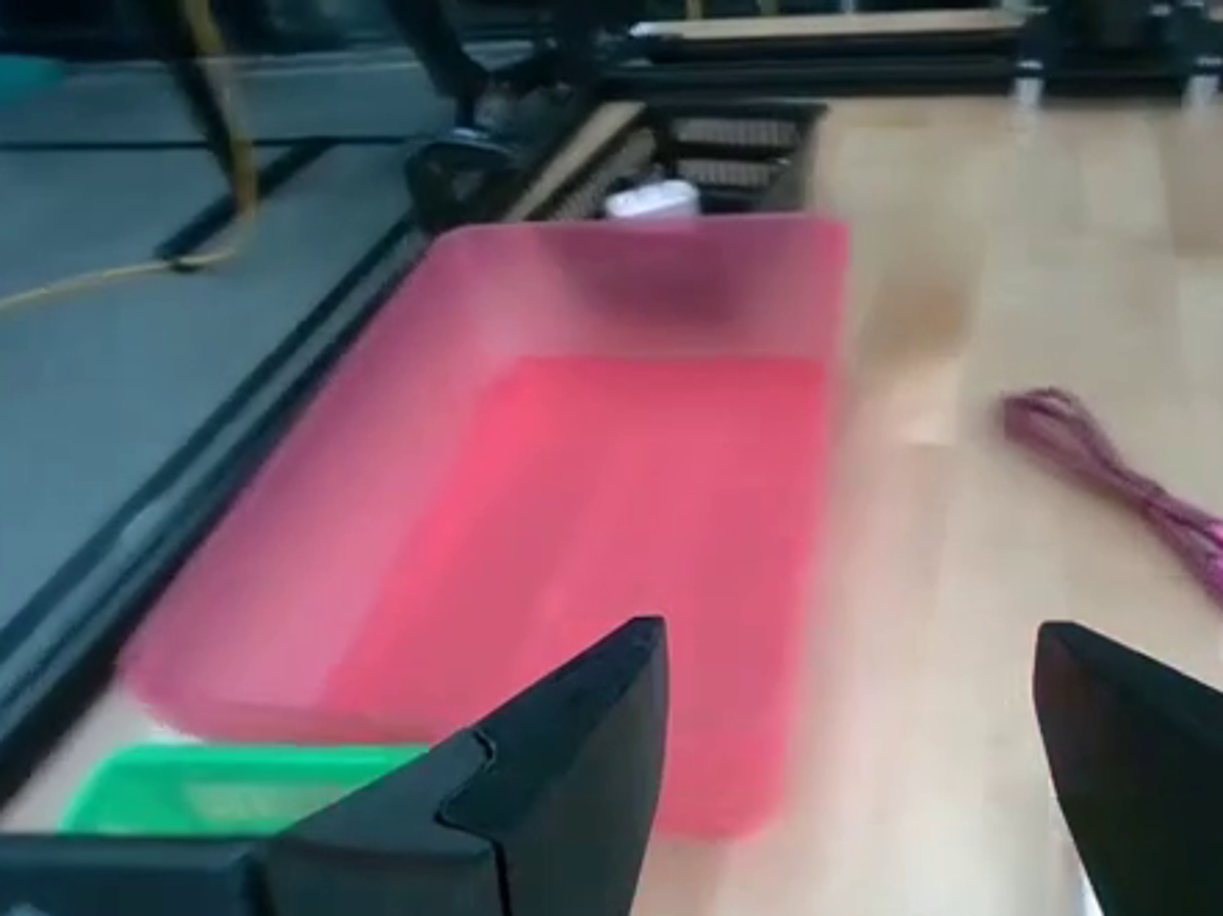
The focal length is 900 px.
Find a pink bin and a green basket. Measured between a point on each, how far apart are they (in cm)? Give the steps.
Pink bin: at (538, 480), depth: about 38.2 cm
Green basket: at (170, 790), depth: about 23.7 cm
Offset across the image: about 10.9 cm
Depth offset = 38.2 - 23.7 = 14.5 cm
Distance = sqrt(offset across the image^2 + depth offset^2) = sqrt(10.9^2 + 14.5^2) = 18.1 cm
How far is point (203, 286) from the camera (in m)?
2.27
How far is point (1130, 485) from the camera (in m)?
0.33
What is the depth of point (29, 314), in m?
2.28
